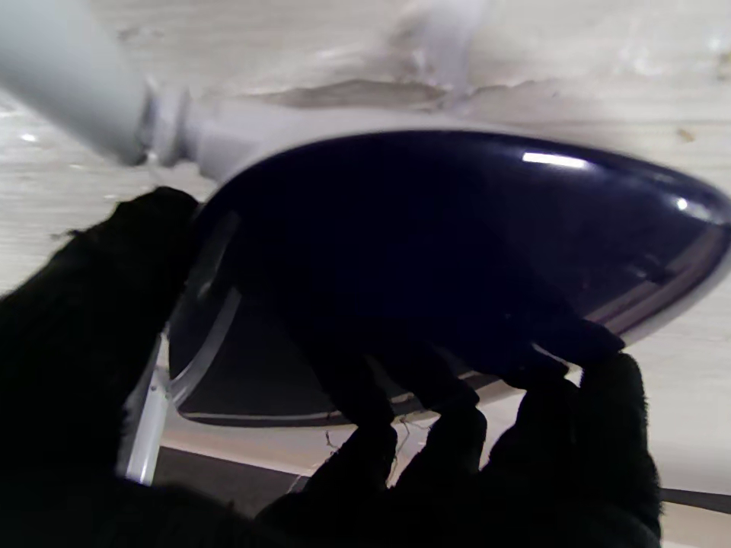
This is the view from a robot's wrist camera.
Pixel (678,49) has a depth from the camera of 70 mm.
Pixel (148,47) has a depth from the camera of 80 mm.
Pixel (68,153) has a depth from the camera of 107 mm.
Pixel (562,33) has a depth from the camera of 70 mm.
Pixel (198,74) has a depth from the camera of 83 mm.
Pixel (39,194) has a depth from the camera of 122 mm.
